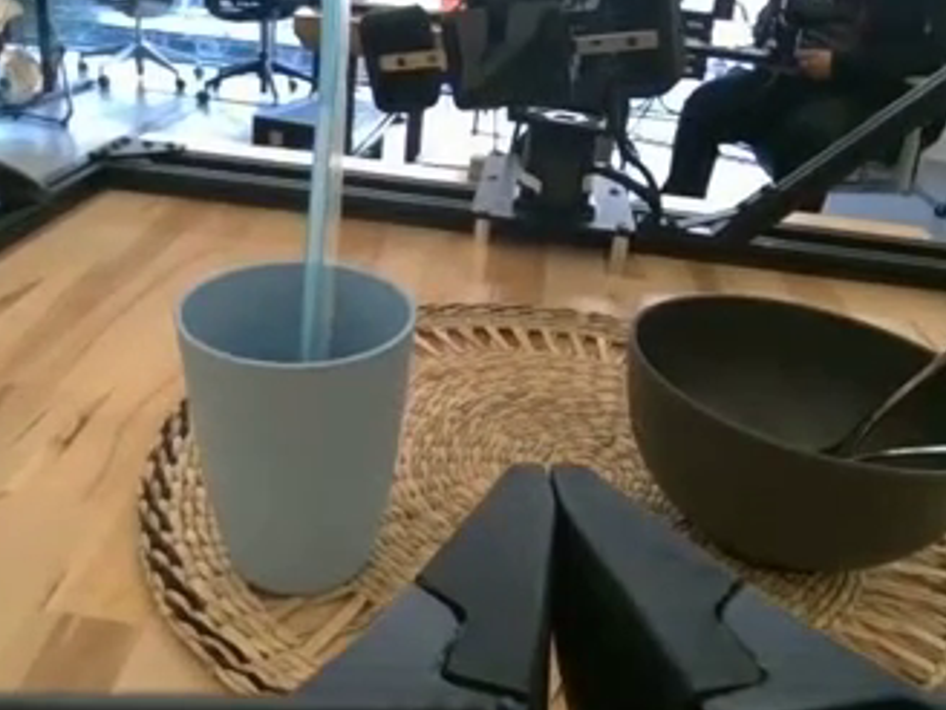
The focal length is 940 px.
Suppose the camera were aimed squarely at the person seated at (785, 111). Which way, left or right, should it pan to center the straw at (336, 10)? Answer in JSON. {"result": "left"}
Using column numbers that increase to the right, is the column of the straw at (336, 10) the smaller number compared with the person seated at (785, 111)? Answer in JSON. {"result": "yes"}
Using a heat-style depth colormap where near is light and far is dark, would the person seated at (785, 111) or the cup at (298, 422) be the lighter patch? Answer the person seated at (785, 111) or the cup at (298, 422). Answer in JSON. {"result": "the cup"}
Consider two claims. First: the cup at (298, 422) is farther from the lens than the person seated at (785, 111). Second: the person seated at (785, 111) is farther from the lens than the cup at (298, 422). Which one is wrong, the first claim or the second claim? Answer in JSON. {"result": "the first claim"}
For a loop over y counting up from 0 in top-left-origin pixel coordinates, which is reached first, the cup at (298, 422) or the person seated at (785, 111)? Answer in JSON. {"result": "the person seated"}
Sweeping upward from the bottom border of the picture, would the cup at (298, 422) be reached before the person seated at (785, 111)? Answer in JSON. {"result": "yes"}
